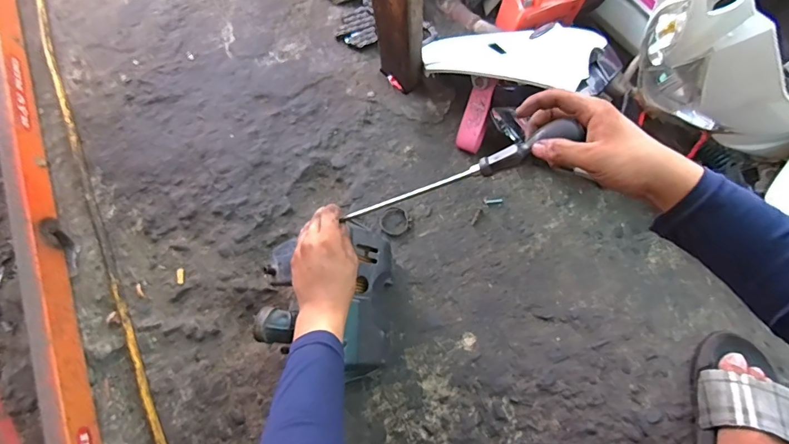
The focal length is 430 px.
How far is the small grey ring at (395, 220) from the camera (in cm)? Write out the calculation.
Endpoints: (379, 222), (410, 222)
Physical span ≈ 5.1 cm
Apparent span = 410 − 379 = 31 px
Distance = focal length × physical span / apparent span = 430 × 5.1 / 31 = 70.7 cm
